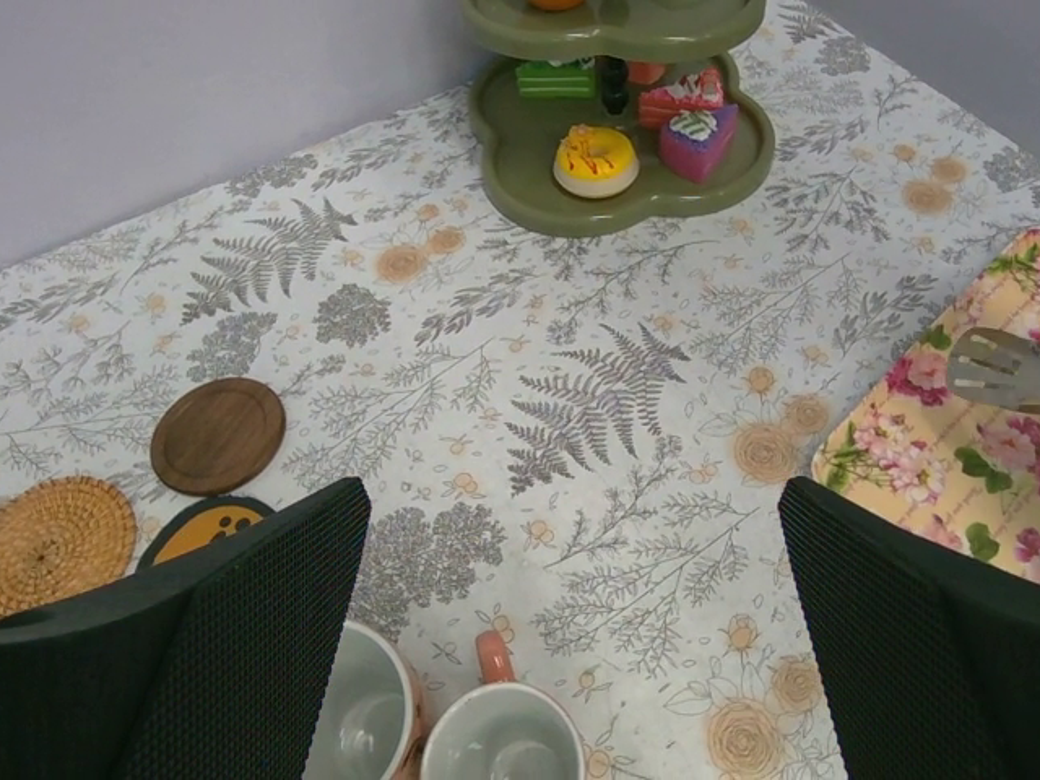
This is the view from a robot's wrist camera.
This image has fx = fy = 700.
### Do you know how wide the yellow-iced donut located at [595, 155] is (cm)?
6.7 cm

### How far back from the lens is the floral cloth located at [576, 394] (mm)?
482 mm

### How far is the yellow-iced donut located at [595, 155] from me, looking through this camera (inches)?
22.1 in

